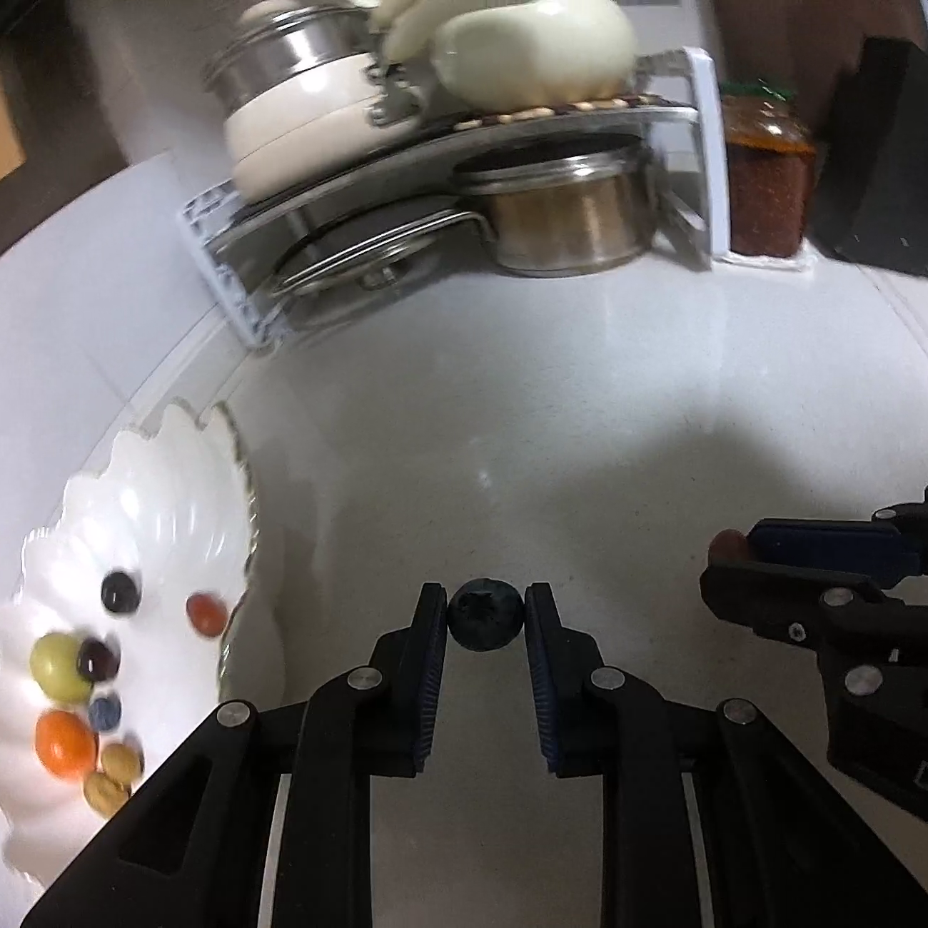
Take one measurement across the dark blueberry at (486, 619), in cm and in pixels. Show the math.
Physical size ≈ 2.1 cm
Edges: (486, 577), (486, 652)
Size in the image = 652 − 577 = 75 px
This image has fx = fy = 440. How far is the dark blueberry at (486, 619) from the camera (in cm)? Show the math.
Depth = focal length × physical size / size in the image = 440 × 2.1 / 75 = 12.3 cm
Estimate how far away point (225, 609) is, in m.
0.177
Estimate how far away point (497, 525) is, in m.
0.182
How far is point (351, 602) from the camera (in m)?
0.177
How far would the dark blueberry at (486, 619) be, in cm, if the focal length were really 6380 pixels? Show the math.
Depth = focal length × physical size / size in the image = 6380 × 2.1 / 75 = 178.6 cm
